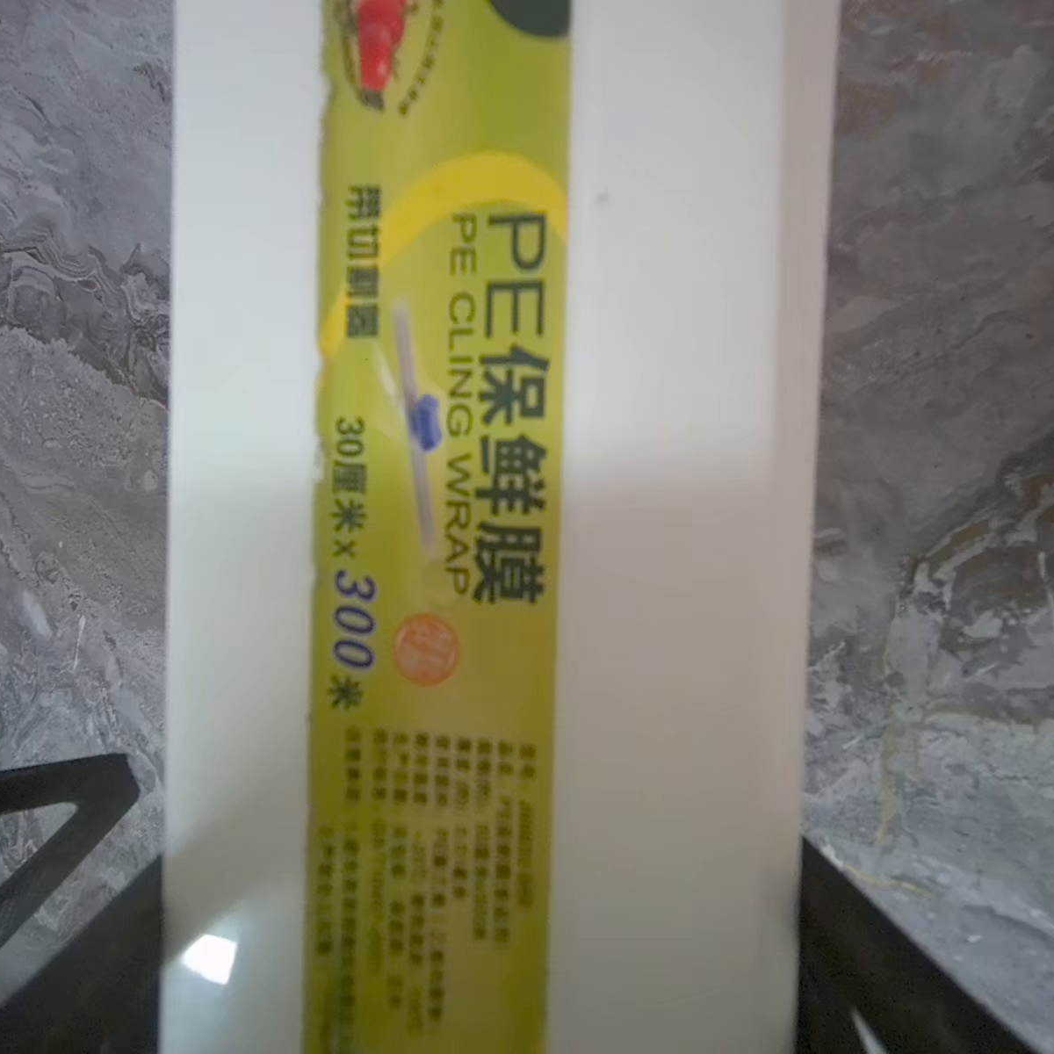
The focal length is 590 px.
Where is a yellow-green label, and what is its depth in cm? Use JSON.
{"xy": [450, 75], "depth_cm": 6.5}
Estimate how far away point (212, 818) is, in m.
0.069
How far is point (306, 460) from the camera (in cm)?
6.8
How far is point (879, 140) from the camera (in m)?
0.179
